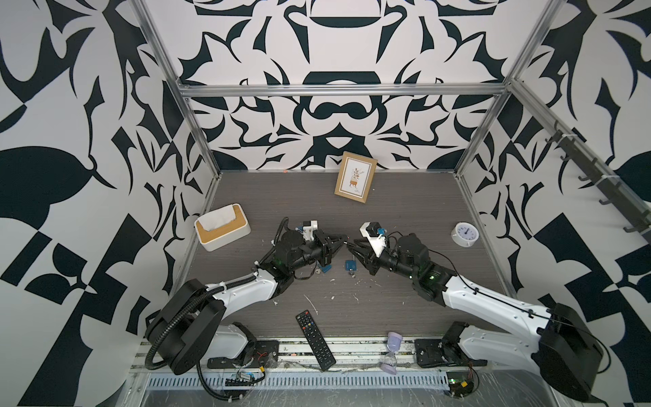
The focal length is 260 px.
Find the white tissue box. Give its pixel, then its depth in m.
(219, 228), 0.972 m
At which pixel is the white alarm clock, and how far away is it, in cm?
(464, 233), 100.1 cm
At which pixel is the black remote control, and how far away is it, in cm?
(316, 341), 76.5 cm
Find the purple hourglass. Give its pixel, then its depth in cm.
(394, 338), 75.5 cm
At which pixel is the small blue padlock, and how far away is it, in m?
(350, 264), 0.929 m
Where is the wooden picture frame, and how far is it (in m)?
(356, 174), 1.090 m
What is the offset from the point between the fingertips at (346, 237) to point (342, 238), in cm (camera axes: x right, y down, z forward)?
-1.3, 0.1, -0.5
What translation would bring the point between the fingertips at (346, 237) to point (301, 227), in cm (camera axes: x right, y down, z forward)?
-13.9, -2.9, 0.8
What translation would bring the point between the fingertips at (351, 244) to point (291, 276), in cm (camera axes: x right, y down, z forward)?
-16.5, 6.2, -11.4
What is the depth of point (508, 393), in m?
0.699
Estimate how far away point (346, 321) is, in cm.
81.9
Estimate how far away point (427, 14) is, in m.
0.785
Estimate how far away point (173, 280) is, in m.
0.942
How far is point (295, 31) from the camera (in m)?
0.816
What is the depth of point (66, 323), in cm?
54.7
